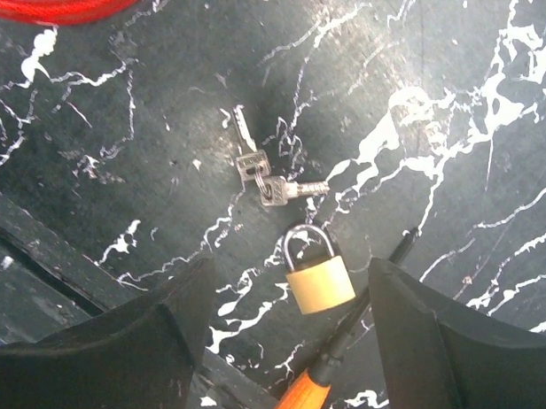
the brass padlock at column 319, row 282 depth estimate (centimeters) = 24
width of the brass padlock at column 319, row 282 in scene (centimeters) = 4
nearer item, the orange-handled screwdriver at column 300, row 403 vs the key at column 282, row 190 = key
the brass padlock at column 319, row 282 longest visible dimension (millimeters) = 56
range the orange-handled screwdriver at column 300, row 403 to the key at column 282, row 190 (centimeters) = 15
